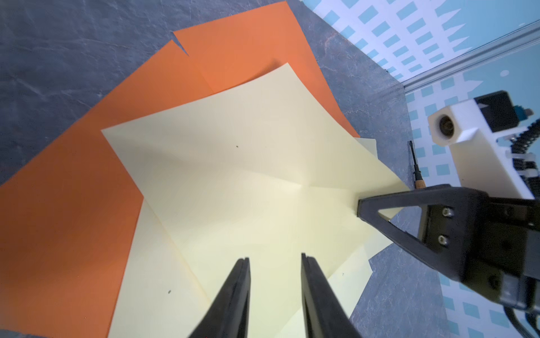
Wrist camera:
gripper has to go left to reach the sheet near (256, 197)? Format: JSON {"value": true}
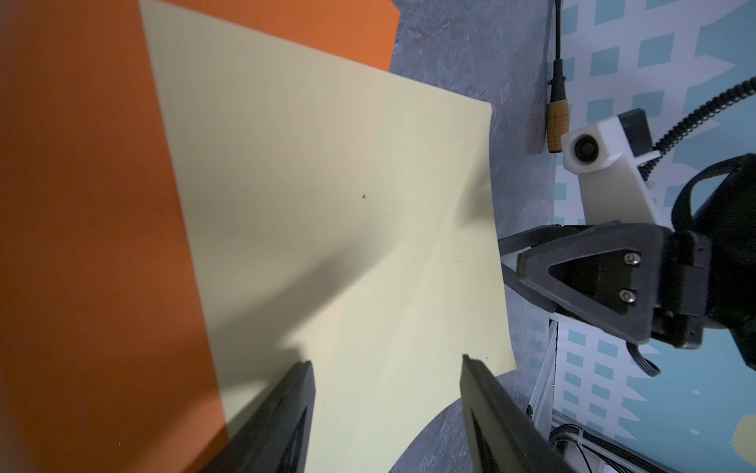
gripper has to go left to reach the pale yellow sheet near (329, 158)? Format: JSON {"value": true}
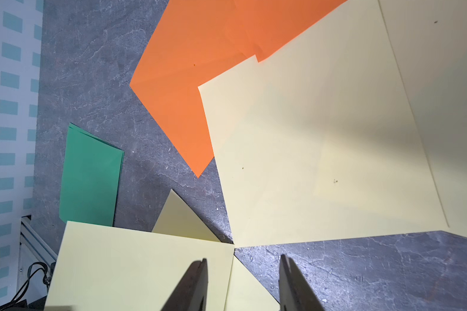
gripper has to go left to reach the green paper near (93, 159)? Format: JSON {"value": true}
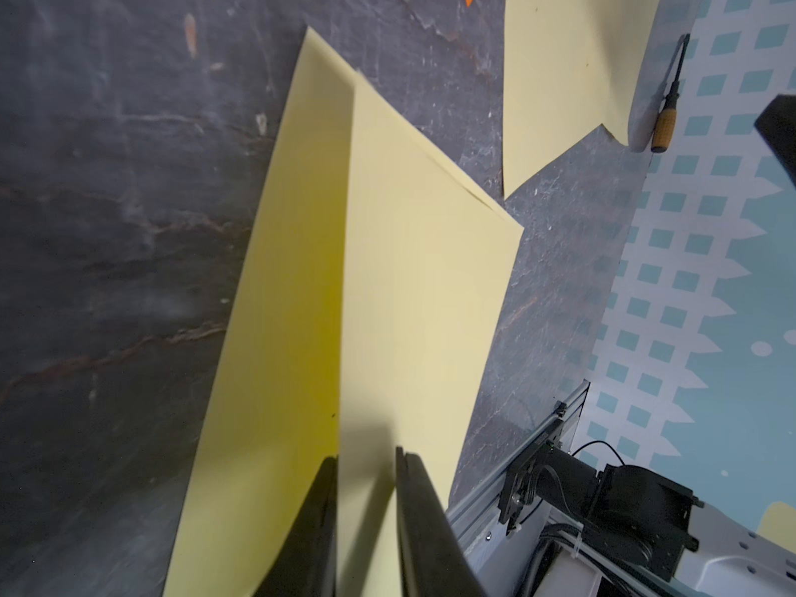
gripper has to go left to reach the yellow sheet near (576, 42)? Format: JSON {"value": false}
